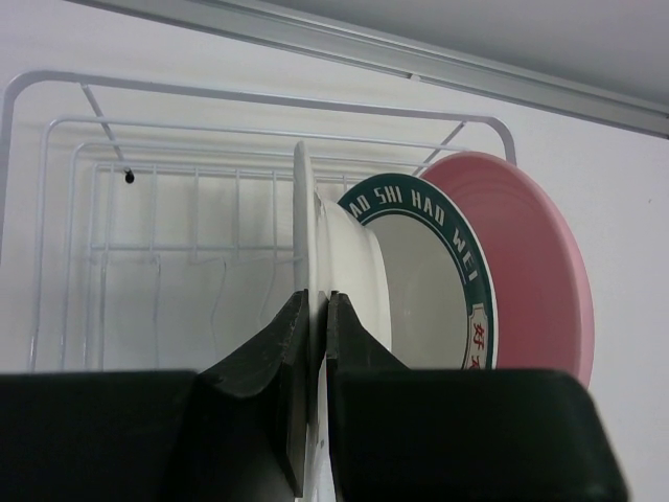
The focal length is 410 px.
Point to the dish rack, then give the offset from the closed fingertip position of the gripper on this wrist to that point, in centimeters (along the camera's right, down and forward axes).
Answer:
(209,92), offset (-10.4, -15.4, 20.0)

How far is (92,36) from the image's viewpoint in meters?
0.333

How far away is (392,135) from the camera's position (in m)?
0.390

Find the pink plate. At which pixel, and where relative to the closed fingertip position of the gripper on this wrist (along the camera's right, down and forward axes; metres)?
[534,282], offset (0.102, -0.003, 0.049)

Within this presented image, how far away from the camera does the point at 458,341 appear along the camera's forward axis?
199 mm

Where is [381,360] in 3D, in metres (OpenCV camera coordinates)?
(0.009, 0.022, 0.084)

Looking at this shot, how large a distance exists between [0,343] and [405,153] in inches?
13.98

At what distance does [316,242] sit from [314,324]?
32 millimetres

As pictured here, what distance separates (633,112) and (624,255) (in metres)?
0.192

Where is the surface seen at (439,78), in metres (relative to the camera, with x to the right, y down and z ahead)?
(0.104, -0.178, 0.420)

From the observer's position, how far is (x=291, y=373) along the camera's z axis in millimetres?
79

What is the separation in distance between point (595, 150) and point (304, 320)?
47.2 cm

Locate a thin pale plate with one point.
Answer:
[301, 209]

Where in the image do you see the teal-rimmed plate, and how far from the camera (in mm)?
(429, 271), 222 mm

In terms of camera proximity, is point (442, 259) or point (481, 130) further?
point (481, 130)

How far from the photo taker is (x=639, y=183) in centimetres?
46.6

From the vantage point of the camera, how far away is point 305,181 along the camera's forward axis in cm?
15.3

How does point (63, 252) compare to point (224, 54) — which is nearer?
point (63, 252)

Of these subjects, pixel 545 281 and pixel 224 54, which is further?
pixel 224 54

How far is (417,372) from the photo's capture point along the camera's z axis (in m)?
0.034

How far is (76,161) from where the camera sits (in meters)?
0.315
